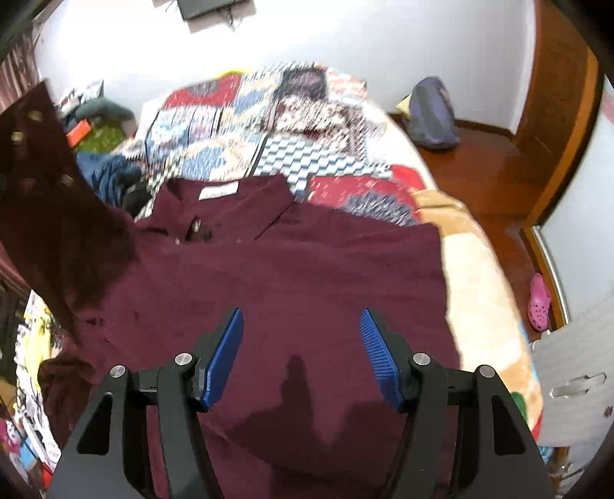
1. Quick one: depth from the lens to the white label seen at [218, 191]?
approximately 32.1 centimeters
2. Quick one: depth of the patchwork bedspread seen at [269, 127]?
approximately 47.7 centimeters
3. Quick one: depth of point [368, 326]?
approximately 10.0 centimeters
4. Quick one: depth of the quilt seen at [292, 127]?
approximately 47.5 centimeters
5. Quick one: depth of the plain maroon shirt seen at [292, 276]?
approximately 24.4 centimeters
